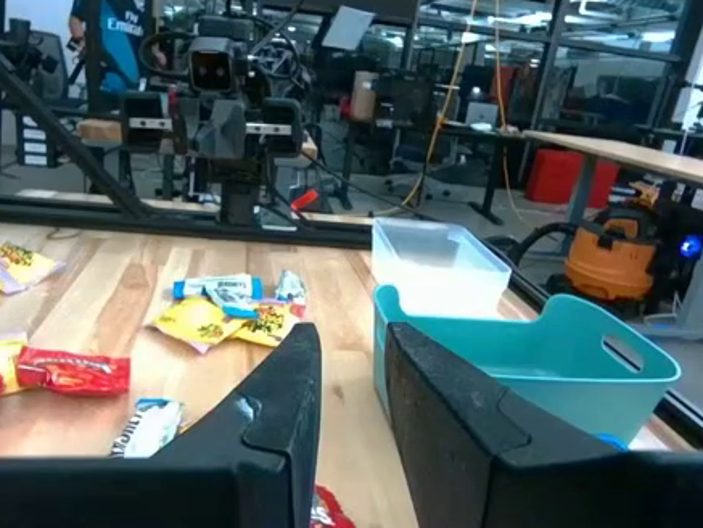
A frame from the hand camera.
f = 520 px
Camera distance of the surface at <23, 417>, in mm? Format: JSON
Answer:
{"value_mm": 334}
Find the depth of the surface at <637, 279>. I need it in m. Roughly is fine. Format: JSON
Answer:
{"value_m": 2.95}
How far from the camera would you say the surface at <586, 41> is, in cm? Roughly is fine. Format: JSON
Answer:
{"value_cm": 476}
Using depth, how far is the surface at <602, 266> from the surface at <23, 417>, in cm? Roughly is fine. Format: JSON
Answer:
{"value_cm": 311}
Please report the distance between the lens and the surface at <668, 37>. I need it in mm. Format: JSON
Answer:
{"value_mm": 4771}
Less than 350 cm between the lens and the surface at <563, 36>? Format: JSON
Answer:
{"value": false}
